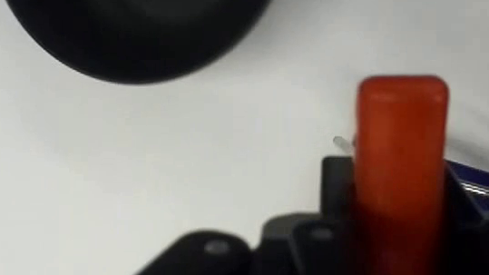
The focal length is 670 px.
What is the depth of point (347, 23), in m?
0.450
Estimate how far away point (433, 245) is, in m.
0.146
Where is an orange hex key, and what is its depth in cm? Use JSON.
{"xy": [399, 163], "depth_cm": 14.0}
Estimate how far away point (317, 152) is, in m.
0.455
